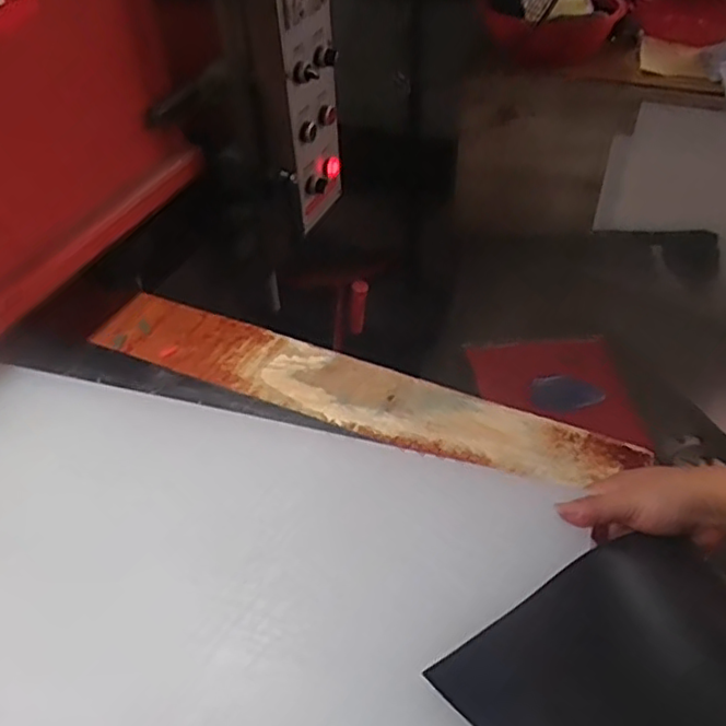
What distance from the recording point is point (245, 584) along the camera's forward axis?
499 millimetres

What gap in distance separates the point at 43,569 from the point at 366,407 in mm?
326

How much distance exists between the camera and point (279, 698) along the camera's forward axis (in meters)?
0.435

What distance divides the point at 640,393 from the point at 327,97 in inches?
35.73

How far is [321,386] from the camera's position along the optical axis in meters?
0.736

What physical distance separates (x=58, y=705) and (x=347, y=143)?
1892 millimetres

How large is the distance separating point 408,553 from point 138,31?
663 millimetres

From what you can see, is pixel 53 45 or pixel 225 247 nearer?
pixel 53 45

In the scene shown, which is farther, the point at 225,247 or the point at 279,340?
the point at 225,247

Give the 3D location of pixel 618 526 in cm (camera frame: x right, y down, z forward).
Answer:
(19.3, 12.4, 52.7)

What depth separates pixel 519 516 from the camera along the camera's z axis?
0.524 m

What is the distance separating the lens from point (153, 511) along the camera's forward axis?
0.578m

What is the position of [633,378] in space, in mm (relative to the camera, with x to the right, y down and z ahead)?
(579, 34, 1489)

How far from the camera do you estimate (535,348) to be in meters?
1.556

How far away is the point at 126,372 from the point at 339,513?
0.321 m

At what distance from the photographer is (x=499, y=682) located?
0.533m

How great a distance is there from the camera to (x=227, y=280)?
102.6cm

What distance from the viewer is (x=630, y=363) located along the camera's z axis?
149.9 cm

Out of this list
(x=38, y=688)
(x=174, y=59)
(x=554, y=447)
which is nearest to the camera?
(x=38, y=688)

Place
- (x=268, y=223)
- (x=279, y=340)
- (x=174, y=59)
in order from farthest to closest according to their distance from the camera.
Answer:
(x=268, y=223) → (x=174, y=59) → (x=279, y=340)

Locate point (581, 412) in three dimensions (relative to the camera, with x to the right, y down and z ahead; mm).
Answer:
(426, 97, 1359)

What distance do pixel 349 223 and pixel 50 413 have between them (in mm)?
1673

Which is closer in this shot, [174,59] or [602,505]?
[602,505]
